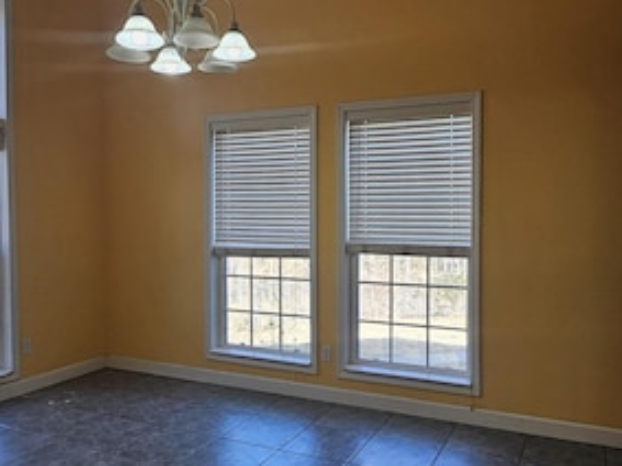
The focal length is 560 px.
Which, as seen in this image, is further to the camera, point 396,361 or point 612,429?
point 396,361

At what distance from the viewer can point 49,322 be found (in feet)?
15.2

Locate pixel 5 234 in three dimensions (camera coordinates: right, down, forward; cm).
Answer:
(-230, 0, 432)

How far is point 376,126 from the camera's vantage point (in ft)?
12.8

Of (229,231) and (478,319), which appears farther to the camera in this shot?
(229,231)

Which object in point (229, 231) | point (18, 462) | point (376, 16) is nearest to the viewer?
point (18, 462)

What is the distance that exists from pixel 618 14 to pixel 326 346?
2842 mm

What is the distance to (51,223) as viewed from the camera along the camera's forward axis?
465 centimetres

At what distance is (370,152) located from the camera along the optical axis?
12.9ft

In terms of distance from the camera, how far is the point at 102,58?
4.95 meters

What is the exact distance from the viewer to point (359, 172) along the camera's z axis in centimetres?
398

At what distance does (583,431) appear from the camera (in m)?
3.32

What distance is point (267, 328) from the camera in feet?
14.6

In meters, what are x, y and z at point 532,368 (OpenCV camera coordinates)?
(1.40, 0.84, 3.46)

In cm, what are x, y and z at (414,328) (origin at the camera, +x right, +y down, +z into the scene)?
(73, 66, 389)

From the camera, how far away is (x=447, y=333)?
3.78 m

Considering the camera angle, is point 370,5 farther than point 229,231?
No

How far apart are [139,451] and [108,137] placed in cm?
285

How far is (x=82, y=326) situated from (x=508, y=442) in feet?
11.7

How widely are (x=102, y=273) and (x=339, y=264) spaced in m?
2.34

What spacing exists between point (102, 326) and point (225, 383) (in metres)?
1.36

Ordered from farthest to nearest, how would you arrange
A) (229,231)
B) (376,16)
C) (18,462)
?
(229,231) → (376,16) → (18,462)

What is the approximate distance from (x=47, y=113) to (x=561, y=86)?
151 inches
